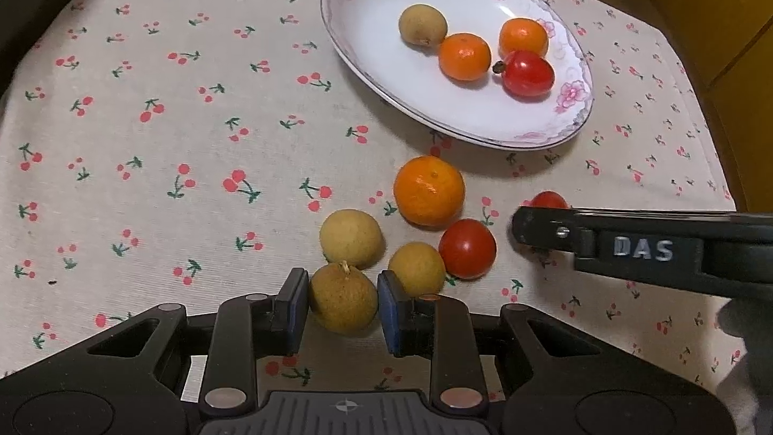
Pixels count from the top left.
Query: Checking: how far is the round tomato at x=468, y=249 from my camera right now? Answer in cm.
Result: roughly 17.2cm
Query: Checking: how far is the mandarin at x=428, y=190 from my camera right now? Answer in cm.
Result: roughly 17.8cm
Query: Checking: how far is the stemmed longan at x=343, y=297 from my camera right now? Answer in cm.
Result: roughly 14.4cm
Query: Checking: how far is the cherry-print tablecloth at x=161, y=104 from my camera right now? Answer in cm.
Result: roughly 20.0cm
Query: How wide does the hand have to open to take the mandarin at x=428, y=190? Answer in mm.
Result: roughly 34mm
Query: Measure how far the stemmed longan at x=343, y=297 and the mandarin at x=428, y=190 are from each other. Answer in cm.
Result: roughly 6.4cm
